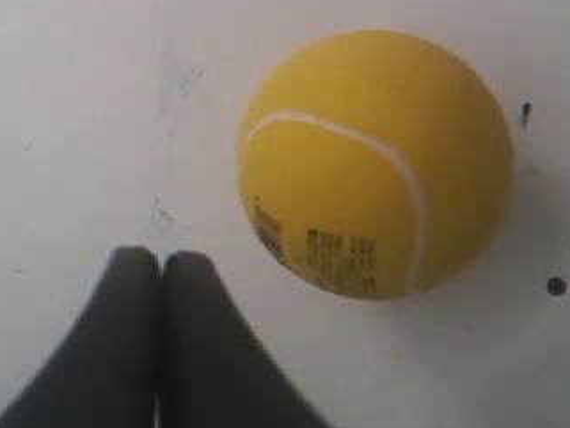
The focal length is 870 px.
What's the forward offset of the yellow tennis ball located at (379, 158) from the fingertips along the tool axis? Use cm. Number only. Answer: 5.2
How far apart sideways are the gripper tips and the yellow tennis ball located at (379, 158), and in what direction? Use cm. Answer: right: 4.3
